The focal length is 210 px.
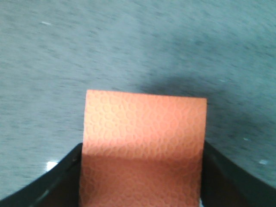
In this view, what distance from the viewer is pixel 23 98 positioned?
22.2 cm

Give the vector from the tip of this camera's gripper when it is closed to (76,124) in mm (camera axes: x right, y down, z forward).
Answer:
(-64, -6, 99)

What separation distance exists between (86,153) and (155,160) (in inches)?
1.16

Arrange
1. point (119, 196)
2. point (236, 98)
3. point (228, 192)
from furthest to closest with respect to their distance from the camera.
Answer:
point (236, 98)
point (119, 196)
point (228, 192)

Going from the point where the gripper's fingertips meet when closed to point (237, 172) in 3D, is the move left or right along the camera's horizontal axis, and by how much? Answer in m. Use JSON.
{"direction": "right", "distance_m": 0.032}

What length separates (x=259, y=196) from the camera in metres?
0.064

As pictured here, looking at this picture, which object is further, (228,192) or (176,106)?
(176,106)

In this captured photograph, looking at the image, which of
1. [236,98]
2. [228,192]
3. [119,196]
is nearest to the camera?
[228,192]

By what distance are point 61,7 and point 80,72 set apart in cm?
7.4

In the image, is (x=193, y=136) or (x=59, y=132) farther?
(x=59, y=132)

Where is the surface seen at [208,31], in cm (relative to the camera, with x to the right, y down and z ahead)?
(7.3, -6.9, 22.0)

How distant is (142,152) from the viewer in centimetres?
9.2

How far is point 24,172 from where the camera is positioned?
0.213m

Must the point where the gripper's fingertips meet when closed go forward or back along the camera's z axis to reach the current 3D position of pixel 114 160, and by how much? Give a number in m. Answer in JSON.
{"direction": "back", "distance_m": 0.026}

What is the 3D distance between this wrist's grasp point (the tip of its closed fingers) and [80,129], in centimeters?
11.4

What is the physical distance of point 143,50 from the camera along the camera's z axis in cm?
22.0

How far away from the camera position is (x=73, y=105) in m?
0.217

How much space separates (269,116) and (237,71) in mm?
53

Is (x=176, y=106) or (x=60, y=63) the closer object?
(x=176, y=106)

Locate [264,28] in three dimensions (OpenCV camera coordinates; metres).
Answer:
(0.131, -0.072, 0.219)

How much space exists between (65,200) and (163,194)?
41 mm

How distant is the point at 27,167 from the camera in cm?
21.4

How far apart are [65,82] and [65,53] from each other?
32mm

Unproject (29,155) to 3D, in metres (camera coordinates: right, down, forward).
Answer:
(-0.108, 0.057, 0.215)

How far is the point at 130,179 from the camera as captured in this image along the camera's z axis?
8.9 cm

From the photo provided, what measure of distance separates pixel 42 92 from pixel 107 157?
15.4 cm

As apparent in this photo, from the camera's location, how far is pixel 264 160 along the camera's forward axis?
20.5 cm
